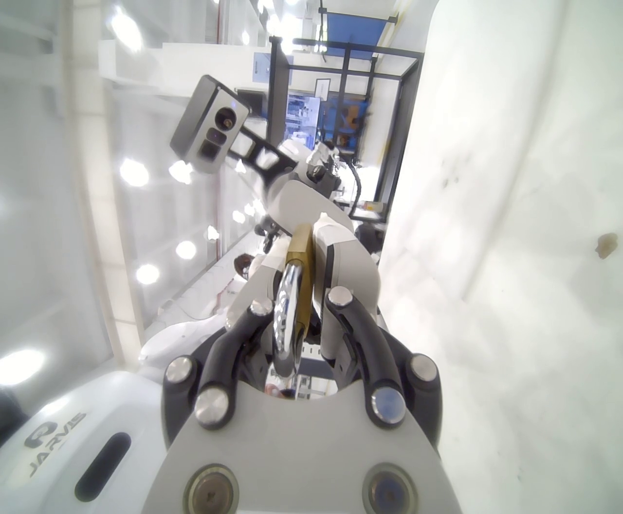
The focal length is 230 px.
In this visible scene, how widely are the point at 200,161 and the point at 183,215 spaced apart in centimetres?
499.2

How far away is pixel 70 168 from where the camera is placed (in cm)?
289.0

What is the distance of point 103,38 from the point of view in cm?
286.3

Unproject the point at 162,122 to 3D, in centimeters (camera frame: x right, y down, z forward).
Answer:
(-236.9, -208.4, 384.8)

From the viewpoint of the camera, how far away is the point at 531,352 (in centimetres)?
15.2

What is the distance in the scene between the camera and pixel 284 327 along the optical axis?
77 mm

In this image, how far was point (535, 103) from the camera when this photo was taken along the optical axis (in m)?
0.169

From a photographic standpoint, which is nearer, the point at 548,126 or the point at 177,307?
the point at 548,126

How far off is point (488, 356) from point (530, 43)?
271mm

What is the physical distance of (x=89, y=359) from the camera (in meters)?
3.174

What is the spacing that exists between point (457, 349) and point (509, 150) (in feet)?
0.653

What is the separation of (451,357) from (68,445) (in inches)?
15.98

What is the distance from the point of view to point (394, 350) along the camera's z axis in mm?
77

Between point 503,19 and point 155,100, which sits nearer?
point 503,19

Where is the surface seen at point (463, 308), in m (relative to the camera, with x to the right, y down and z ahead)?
(0.166, 0.065, 0.235)

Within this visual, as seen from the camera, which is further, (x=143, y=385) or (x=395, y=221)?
(x=395, y=221)

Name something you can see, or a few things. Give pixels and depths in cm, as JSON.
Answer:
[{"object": "silver shackle", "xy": [287, 302], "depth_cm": 8.1}]

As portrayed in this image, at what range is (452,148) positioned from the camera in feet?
0.971
